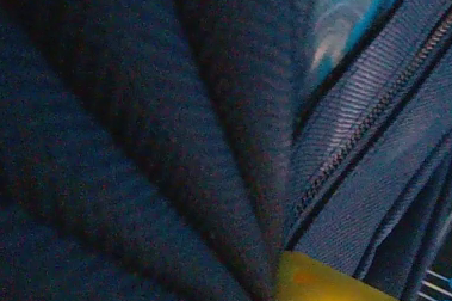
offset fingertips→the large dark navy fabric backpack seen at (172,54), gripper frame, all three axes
11 millimeters to the left, 51 millimeters up and 9 millimeters back in the gripper frame.

